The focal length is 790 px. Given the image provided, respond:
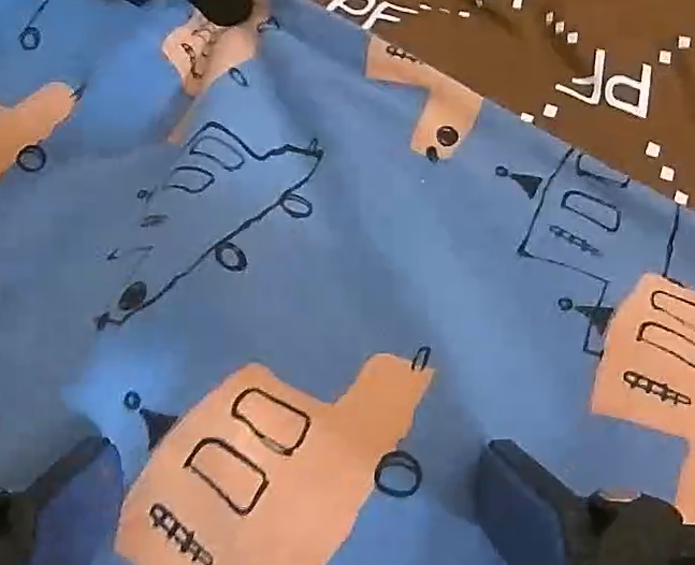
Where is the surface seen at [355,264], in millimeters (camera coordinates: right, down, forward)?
(2, -4, 200)

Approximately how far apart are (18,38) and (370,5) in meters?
0.136

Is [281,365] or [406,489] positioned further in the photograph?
[281,365]

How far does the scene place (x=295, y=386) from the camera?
177 mm

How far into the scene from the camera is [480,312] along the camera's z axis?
18.9 centimetres

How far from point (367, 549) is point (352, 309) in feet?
0.202

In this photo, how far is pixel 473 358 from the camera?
0.181 m

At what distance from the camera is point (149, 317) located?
192 mm

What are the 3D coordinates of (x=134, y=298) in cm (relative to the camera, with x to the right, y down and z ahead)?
(-5.4, 0.4, 19.8)

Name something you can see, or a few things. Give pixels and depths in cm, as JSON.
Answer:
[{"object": "pants", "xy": [343, 279], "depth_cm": 19.8}]

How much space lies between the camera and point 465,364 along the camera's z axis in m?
0.180

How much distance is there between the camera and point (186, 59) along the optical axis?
0.855 ft

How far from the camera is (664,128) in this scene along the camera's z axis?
0.813ft

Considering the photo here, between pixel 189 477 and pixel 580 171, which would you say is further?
pixel 580 171

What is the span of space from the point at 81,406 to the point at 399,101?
0.421 feet

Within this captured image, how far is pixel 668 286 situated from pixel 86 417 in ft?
0.487

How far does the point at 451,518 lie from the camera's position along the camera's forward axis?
6.08 inches

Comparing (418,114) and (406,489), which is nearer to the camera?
(406,489)
